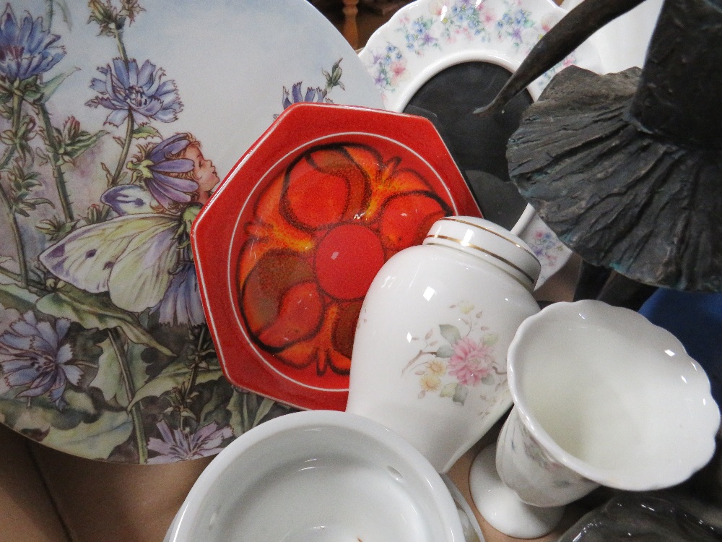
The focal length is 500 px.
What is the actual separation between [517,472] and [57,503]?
32cm

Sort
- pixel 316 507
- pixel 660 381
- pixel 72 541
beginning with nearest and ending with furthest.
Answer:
pixel 660 381
pixel 316 507
pixel 72 541

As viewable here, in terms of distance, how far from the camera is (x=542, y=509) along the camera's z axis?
1.13ft

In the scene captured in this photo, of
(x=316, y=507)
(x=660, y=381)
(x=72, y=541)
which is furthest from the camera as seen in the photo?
(x=72, y=541)

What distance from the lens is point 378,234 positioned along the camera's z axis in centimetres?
38

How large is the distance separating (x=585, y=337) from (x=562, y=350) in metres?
0.01

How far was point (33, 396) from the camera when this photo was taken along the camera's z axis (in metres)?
0.31

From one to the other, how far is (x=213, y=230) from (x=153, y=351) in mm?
100

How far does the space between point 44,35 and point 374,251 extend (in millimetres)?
251

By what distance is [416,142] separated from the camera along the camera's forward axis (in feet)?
1.25

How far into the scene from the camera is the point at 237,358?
35 centimetres

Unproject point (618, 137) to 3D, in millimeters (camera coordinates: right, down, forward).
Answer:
(103, -54, 201)

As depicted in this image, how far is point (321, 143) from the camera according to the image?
37 cm

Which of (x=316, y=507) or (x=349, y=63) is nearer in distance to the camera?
(x=316, y=507)

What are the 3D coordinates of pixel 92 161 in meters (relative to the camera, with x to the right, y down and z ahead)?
(-0.18, -0.07, 0.33)

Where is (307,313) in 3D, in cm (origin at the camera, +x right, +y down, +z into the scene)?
(-4, 3, 37)

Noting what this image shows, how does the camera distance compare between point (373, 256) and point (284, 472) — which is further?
point (373, 256)

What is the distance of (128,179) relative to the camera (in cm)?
34

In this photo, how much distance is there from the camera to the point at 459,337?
296 mm

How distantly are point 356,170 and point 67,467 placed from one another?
0.32m

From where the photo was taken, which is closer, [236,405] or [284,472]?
[284,472]

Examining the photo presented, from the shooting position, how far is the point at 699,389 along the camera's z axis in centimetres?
22

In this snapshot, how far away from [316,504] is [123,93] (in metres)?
0.29
